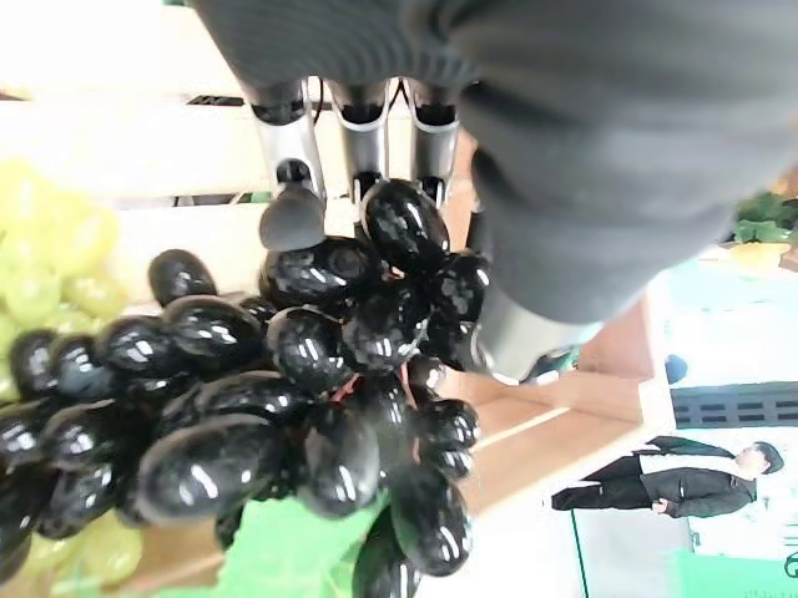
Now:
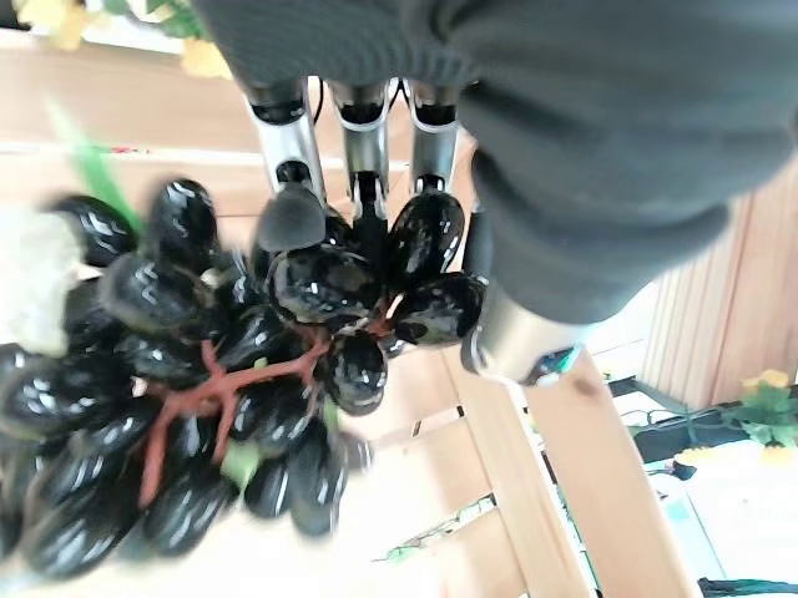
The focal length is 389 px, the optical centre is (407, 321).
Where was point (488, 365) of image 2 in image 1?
on the gripper
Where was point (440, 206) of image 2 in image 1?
moved
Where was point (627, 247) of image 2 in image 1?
on the gripper
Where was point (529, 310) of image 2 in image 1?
on the gripper
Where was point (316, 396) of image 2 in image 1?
moved
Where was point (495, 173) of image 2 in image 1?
on the gripper
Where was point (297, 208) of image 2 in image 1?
on the gripper
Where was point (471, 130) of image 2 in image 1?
on the gripper
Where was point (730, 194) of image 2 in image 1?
on the gripper
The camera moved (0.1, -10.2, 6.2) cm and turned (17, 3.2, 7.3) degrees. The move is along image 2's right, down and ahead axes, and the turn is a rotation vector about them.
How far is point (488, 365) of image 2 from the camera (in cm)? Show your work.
Same point in image 1: it moves with the camera, so can't triangulate
Depth ≈ 9.7 cm
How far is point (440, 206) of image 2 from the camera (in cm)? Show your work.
Same point in image 1: it moved, so can't triangulate
Depth ≈ 12.4 cm
